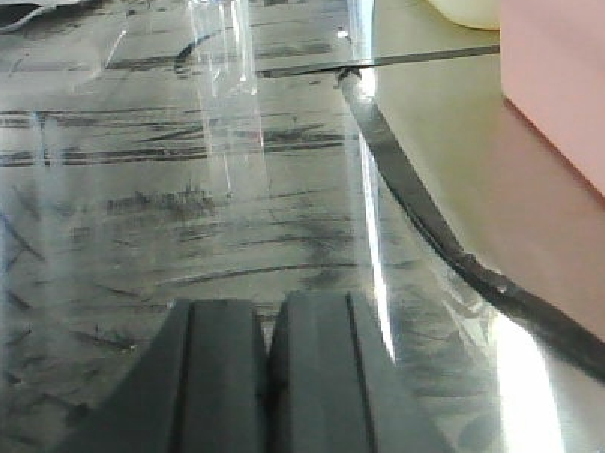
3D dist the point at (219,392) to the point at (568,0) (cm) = 28
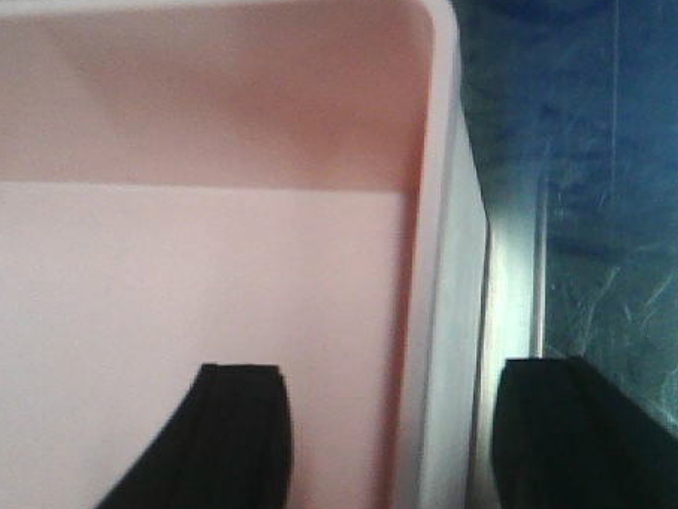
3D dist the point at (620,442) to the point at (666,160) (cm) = 14
